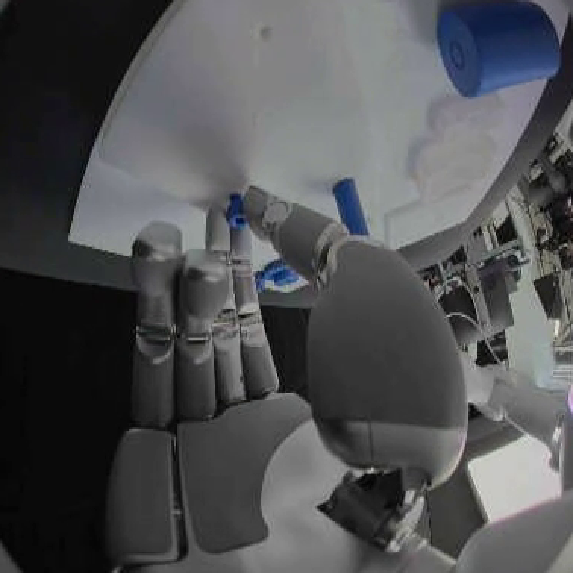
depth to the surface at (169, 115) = 66 millimetres
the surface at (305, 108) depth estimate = 83 millimetres
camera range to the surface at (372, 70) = 71 millimetres
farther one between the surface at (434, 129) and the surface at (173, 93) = The surface at (434, 129)
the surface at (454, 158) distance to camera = 132 millimetres
